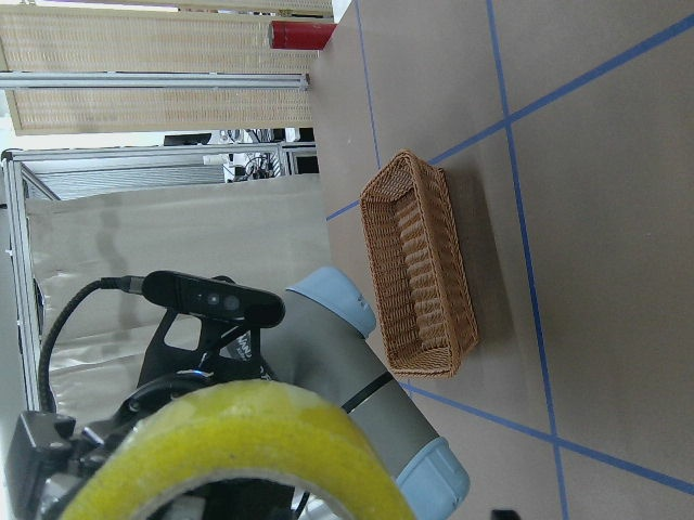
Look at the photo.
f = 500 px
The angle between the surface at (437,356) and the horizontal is 63 deg.
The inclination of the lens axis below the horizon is 19 deg.
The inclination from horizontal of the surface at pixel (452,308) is 60 deg.
